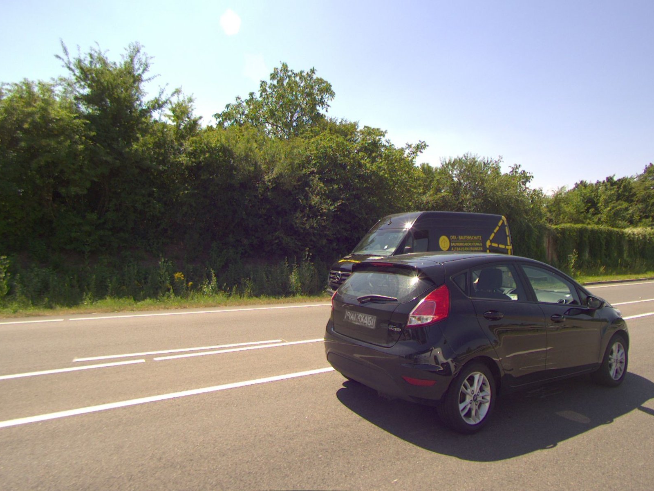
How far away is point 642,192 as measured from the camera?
45.4 m

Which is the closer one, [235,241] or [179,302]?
[179,302]

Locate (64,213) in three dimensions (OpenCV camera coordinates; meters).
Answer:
(-8.93, -1.03, 13.24)

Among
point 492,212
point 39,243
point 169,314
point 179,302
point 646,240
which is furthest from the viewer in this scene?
point 646,240

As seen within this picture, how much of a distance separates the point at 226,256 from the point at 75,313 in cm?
696

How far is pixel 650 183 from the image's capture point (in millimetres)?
44705

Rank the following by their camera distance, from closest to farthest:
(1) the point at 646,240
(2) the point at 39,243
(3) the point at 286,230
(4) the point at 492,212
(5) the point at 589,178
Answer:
1. (2) the point at 39,243
2. (3) the point at 286,230
3. (4) the point at 492,212
4. (1) the point at 646,240
5. (5) the point at 589,178

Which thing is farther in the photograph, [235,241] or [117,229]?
[235,241]

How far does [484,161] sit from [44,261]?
70.7 ft

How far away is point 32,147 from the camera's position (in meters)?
13.8

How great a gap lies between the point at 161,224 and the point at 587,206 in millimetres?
40986

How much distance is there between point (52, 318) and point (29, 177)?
7.18 m

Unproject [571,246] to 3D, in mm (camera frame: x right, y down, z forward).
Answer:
(13968, 33, 23830)

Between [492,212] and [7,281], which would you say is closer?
[7,281]

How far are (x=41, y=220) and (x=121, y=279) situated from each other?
13.9 feet

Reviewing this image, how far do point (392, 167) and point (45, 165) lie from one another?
1328 cm

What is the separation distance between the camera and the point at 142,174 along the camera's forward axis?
48.2ft

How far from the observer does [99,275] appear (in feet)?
39.7

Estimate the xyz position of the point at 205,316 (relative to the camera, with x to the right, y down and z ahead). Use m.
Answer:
(-2.64, 1.47, 8.61)

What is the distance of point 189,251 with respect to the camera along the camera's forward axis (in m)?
15.1

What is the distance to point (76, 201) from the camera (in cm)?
1415

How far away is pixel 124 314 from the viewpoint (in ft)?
28.1

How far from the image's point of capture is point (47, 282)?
11264 millimetres
